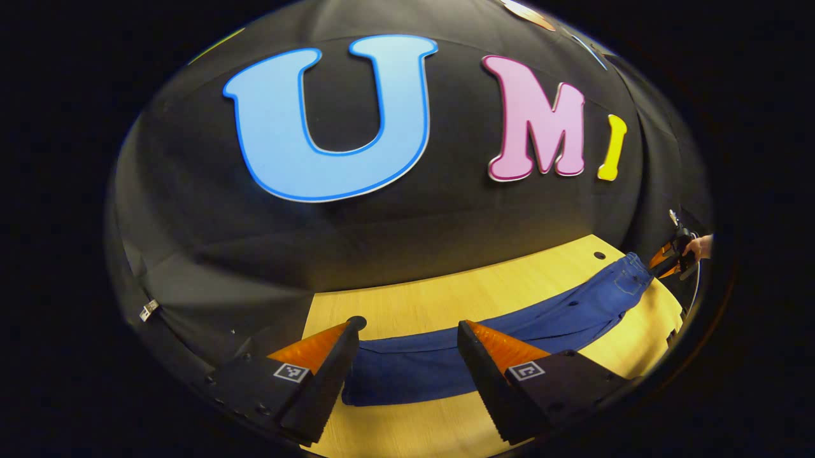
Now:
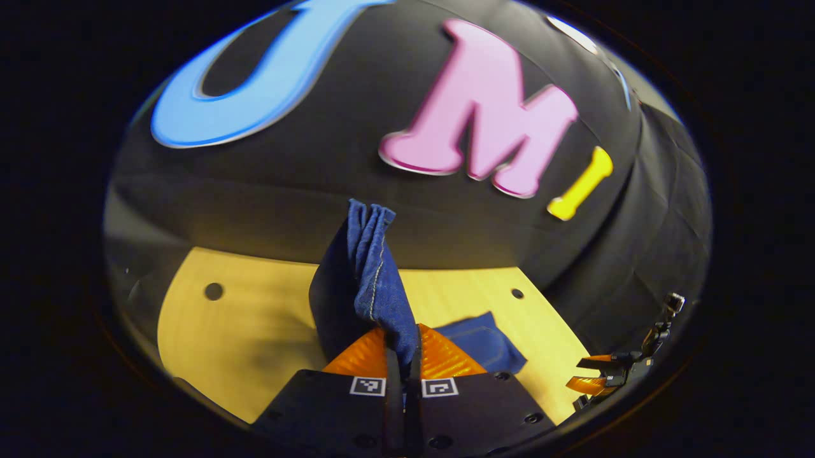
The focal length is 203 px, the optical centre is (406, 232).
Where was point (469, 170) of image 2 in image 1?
[541, 168]
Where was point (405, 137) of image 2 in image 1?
[499, 159]
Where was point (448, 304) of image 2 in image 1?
[552, 279]
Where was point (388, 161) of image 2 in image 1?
[495, 178]
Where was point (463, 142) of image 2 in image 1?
[531, 150]
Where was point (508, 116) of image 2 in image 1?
[548, 121]
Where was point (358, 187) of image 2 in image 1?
[477, 202]
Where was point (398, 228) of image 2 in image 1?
[505, 225]
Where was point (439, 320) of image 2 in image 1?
[551, 295]
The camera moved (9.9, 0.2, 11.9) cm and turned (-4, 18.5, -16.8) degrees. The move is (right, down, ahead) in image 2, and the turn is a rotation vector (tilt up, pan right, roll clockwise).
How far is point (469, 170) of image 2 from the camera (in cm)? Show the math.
Match in image 1: (541, 168)
Lens distortion: too large to triangulate
Depth by eye ~ 30.2 cm
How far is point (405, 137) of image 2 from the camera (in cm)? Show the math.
Match in image 1: (499, 159)
Lens distortion: too large to triangulate
Depth by eye ~ 23.7 cm
